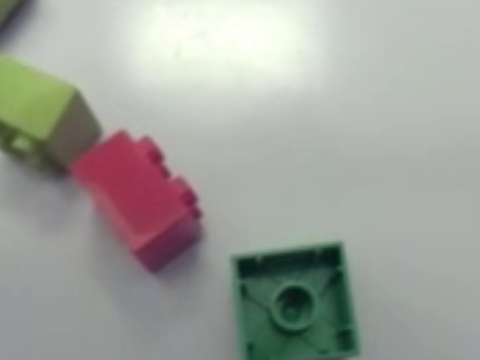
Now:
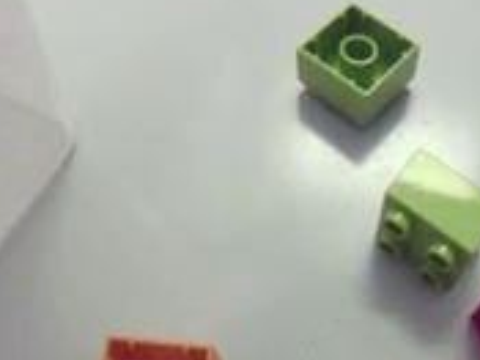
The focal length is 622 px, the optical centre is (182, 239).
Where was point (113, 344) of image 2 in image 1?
out of view
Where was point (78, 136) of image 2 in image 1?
out of view
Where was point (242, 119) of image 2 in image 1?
out of view
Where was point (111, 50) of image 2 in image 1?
out of view
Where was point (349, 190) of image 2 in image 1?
out of view
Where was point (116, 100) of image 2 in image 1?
out of view
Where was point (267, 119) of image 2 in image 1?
out of view
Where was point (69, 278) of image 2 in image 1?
out of view
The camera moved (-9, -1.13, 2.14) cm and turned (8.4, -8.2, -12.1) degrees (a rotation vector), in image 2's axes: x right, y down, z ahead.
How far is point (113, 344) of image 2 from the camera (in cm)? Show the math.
Same point in image 1: out of view, so can't triangulate
Depth by eye ≈ 17.8 cm
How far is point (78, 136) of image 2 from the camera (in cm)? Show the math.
Same point in image 1: out of view, so can't triangulate
Depth by eye ≈ 23.6 cm
